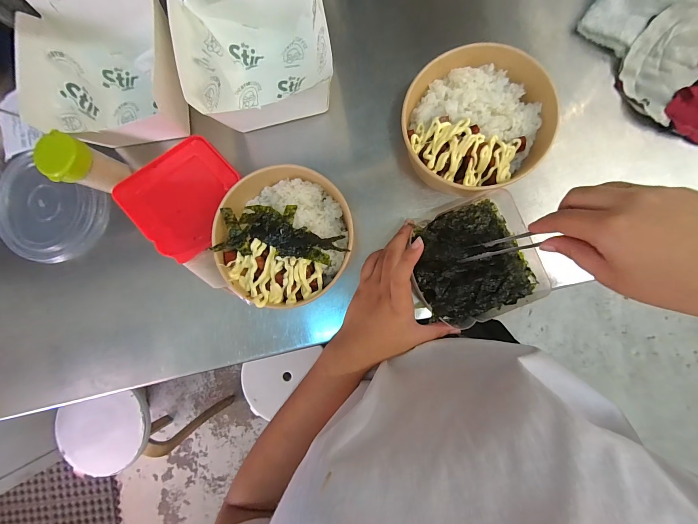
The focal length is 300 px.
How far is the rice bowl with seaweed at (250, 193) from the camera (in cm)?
32.5
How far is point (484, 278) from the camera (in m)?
0.300
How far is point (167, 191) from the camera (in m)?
0.351
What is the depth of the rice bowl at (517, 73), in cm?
31.1
